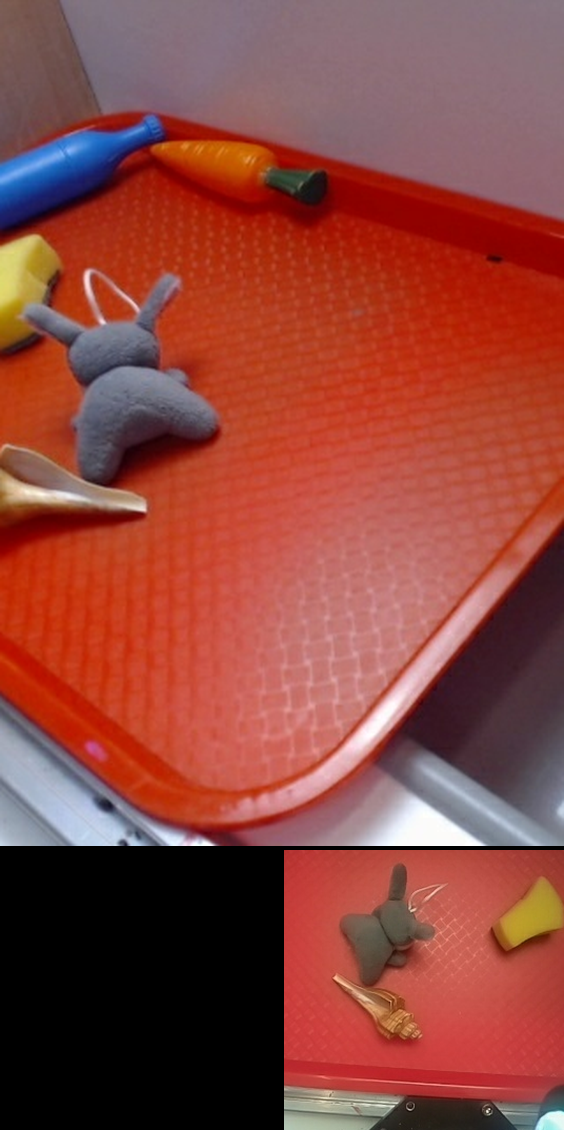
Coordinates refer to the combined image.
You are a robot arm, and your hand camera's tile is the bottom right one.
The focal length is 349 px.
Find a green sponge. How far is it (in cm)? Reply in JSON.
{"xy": [529, 916], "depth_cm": 26.6}
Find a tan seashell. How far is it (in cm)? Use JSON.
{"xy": [381, 1008], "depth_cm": 26.8}
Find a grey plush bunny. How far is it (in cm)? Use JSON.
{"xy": [384, 928], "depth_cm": 25.9}
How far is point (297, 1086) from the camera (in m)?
0.276
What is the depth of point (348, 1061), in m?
0.286
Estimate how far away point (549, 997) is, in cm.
28.8
